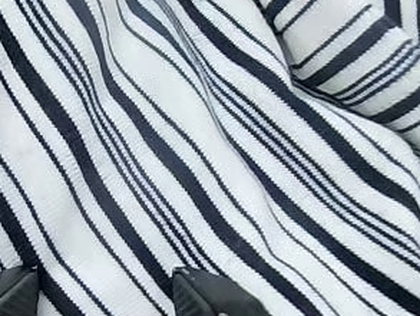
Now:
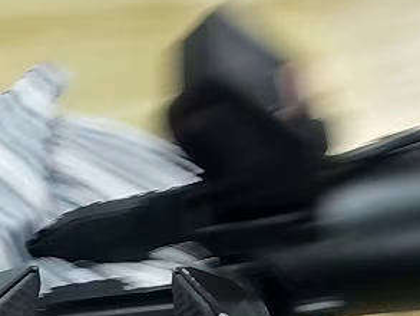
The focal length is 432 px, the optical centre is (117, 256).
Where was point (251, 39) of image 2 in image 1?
out of view
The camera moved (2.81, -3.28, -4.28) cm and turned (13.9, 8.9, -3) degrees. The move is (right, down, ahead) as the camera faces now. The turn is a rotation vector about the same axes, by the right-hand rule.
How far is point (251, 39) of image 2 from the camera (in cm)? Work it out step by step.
Match in image 1: out of view, so can't triangulate
Depth ~ 14.6 cm
